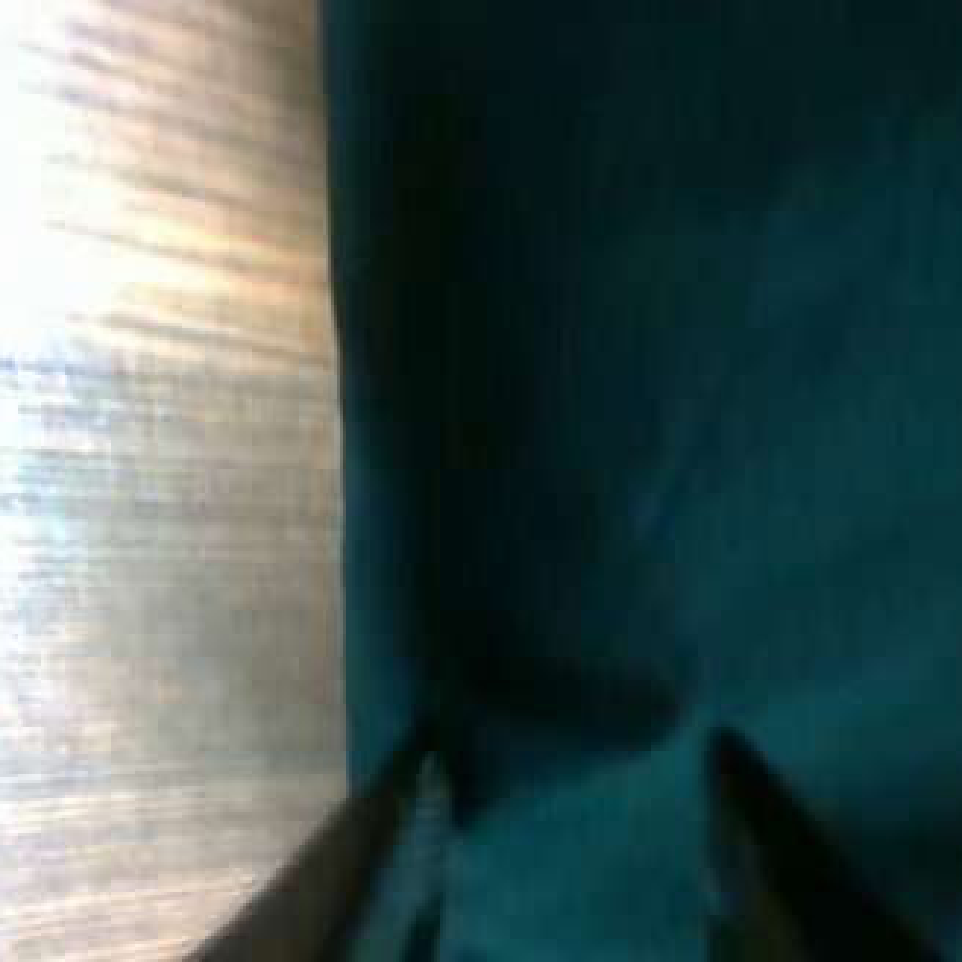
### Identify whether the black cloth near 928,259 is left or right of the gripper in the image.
Confirmed: right.

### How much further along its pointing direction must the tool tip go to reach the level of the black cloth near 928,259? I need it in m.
0.055 meters from the fingertips.

